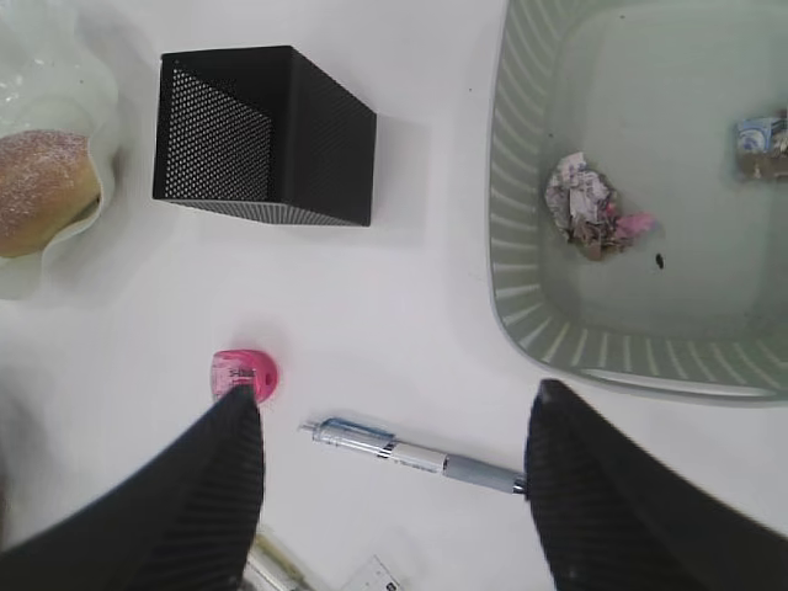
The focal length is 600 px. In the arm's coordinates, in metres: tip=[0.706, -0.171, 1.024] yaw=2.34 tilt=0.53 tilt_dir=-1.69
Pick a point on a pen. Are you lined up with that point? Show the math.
Pen: pixel (419, 457)
Spot straight below the gripper: (500, 324)
Offset right in the image: about -0.059 m
Offset up in the image: about -0.088 m
Image right, in the arm's axes = (cos(yaw), sin(yaw)) = (cos(2.34), sin(2.34)) = (-0.696, 0.718)
Image up, in the arm's axes = (-sin(yaw), cos(yaw)) = (-0.718, -0.696)
Move = offset right * image right + offset up * image up = -0.059 * (-0.696, 0.718) + (-0.088) * (-0.718, -0.696) = (0.104, 0.019) m
New position = tip + move = (0.706, -0.171) + (0.104, 0.019) = (0.810, -0.152) m
Length of the move = sqrt(0.104^2 + 0.019^2) = 0.106 m
Lined up (within 0.02 m)? 0.106 >= 0.02, so no
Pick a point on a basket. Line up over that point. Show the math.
Basket: pixel (517, 297)
Spot straight below the gripper: (500, 324)
Offset right in the image: about 0.003 m
Offset up in the image: about 0.009 m
Image right, in the arm's axes = (cos(yaw), sin(yaw)) = (cos(2.34), sin(2.34)) = (-0.696, 0.718)
Image up, in the arm's axes = (-sin(yaw), cos(yaw)) = (-0.718, -0.696)
Move = offset right * image right + offset up * image up = 0.003 * (-0.696, 0.718) + 0.009 * (-0.718, -0.696) = (-0.009, -0.004) m
New position = tip + move = (0.706, -0.171) + (-0.009, -0.004) = (0.697, -0.175) m
Length of the move = sqrt((-0.009)^2 + (-0.004)^2) = 0.010 m
Already lined up (within 0.02 m)? 0.010 < 0.02, so yes
